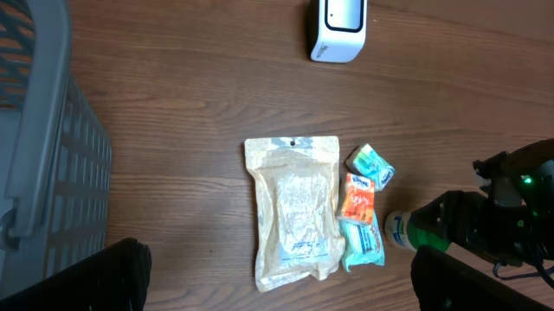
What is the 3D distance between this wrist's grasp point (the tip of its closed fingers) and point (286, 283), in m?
0.380

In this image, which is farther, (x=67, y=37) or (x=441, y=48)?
(x=441, y=48)

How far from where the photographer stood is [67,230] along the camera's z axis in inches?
8.64

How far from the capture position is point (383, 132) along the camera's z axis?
53.5 cm

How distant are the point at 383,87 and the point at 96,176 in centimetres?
50.2

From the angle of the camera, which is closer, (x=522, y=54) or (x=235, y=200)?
(x=235, y=200)

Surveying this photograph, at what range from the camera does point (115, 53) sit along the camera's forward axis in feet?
1.413

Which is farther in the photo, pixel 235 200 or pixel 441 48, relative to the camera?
pixel 441 48

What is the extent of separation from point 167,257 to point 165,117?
209mm

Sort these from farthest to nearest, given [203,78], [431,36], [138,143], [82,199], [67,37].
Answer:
[431,36] > [203,78] > [138,143] > [82,199] > [67,37]

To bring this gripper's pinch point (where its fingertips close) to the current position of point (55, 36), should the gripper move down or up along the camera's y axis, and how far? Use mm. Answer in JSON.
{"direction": "up", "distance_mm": 100}

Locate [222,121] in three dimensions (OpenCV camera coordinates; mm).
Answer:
(-91, -57, 456)

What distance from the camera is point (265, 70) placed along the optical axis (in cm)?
49.3

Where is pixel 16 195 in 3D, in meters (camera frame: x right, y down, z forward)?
(-0.128, 0.019, 0.135)

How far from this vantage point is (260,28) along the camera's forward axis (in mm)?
504

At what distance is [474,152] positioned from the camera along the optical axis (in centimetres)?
58.7

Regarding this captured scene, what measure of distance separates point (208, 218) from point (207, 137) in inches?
4.97

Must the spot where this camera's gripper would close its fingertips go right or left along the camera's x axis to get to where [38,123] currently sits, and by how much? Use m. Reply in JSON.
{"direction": "left", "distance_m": 0.123}

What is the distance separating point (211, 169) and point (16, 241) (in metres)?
0.301

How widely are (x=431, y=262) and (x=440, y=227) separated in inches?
12.85

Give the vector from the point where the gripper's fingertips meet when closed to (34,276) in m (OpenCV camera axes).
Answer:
(-0.124, 0.028, 0.047)

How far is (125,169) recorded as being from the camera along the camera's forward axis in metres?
0.406

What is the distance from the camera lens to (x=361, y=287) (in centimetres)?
47.0

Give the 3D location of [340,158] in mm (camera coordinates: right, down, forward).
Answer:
(111, 4, 501)

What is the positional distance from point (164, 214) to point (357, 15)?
1.471 ft

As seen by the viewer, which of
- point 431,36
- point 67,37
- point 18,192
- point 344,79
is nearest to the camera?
point 18,192

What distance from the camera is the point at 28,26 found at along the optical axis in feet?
0.734
